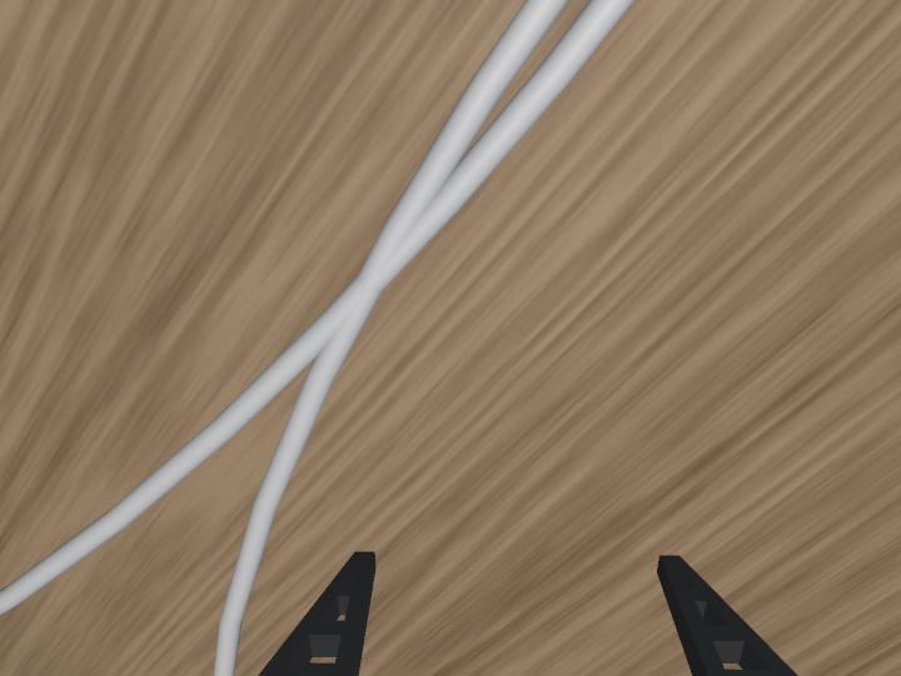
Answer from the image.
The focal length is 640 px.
Counting only the direction the gripper points, the spot at (805, 665) is ahead of the jaw tips by 1.2 centimeters.
The spot at (258, 152) sits 8.4 centimeters from the gripper's fingertips.
The distance from the fingertips to the spot at (837, 369) is 6.6 centimeters.
The lateral shift required before the jaws line up with the spot at (805, 665) is 6.7 centimeters right.
In the wrist view, the vertical jog that puts the tool tip in line with the spot at (805, 665) is 4.0 centimeters down.
